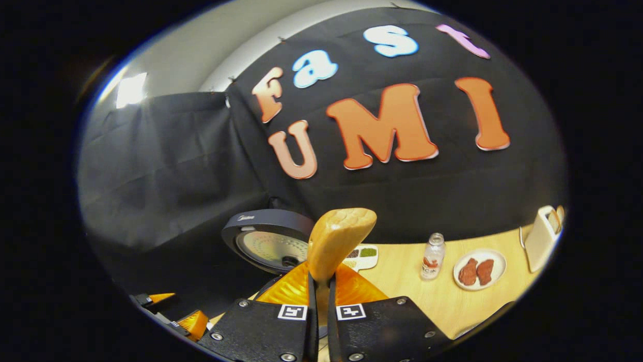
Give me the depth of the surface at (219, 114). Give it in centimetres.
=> 99.8 cm
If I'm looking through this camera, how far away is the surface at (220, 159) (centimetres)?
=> 93.4 cm
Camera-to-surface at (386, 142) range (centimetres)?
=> 55.3 cm
